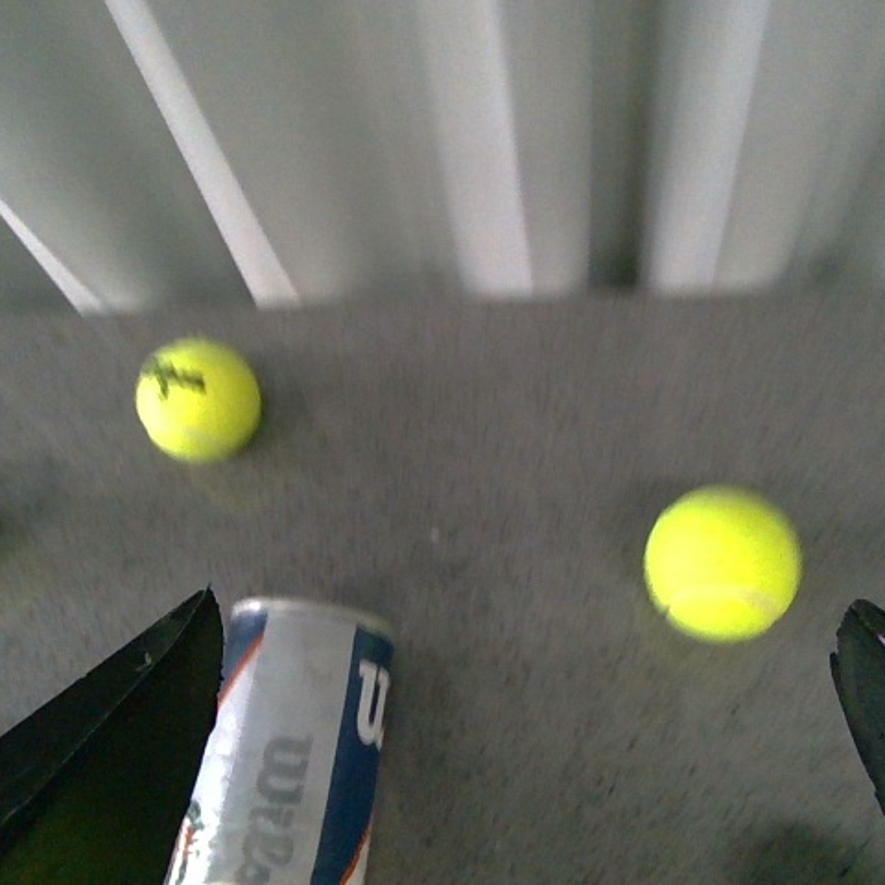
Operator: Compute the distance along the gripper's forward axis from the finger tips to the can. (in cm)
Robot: Approx. 9.2 centimetres
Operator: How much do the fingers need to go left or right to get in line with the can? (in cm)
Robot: Left by 7.3 centimetres
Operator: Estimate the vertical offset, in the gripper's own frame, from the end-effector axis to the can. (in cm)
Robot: Down by 18.1 centimetres
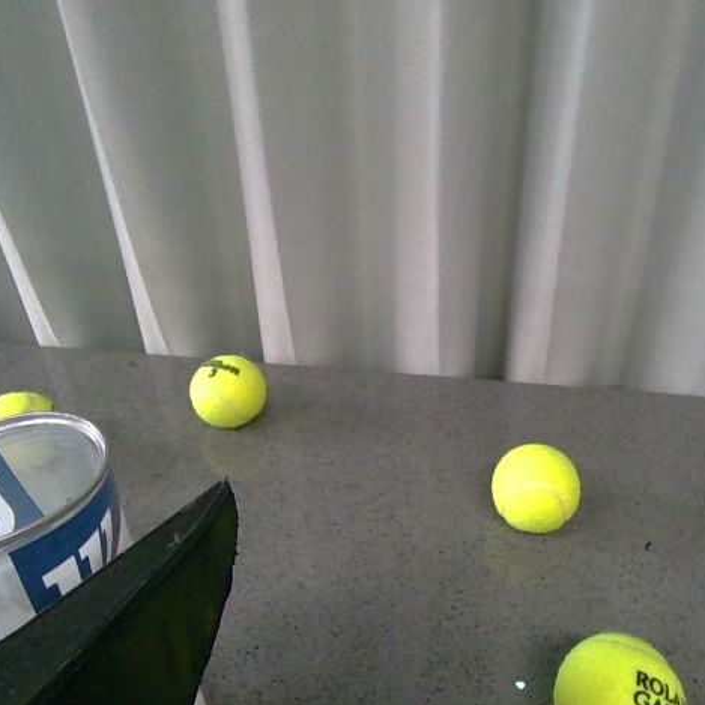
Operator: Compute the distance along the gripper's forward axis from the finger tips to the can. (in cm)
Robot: Approx. 4.5 centimetres
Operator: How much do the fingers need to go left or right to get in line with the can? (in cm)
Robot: Left by 13.2 centimetres
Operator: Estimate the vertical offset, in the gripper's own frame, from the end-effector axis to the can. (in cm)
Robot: Down by 6.6 centimetres
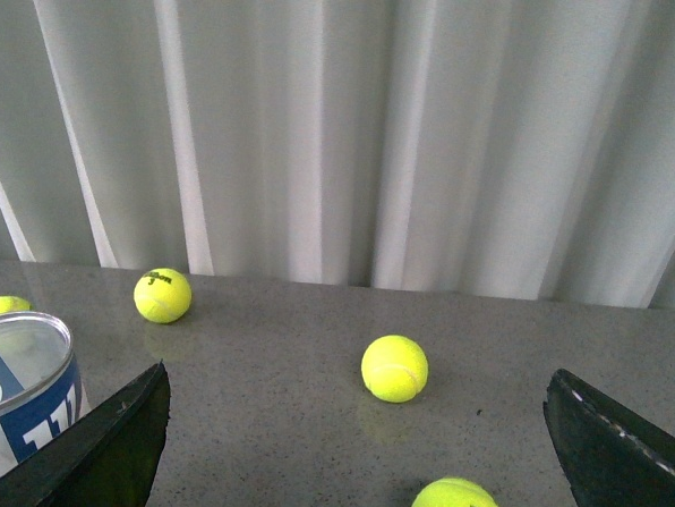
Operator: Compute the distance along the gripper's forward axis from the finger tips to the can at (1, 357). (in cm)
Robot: Approx. 8.6 centimetres
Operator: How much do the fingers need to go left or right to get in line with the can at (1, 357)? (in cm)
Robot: Left by 15.4 centimetres
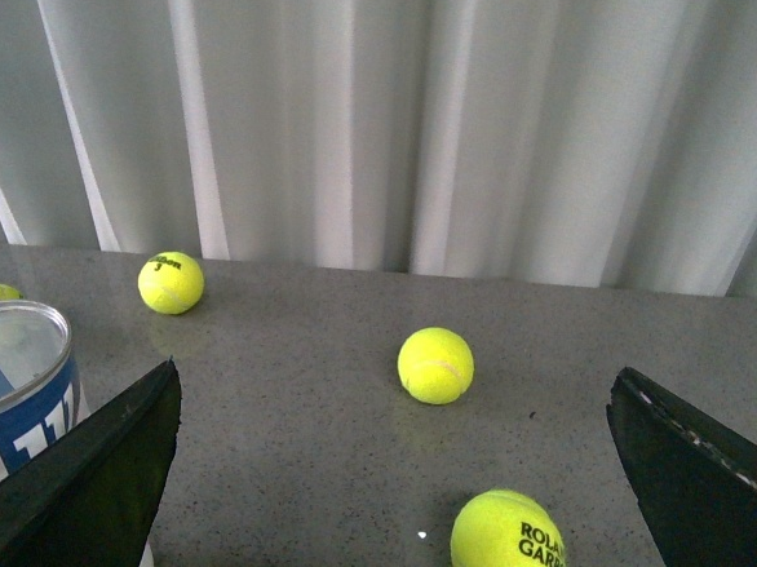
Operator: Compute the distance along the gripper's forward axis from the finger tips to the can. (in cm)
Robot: Approx. 5.1 centimetres
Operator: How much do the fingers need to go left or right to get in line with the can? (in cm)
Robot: Left by 12.8 centimetres
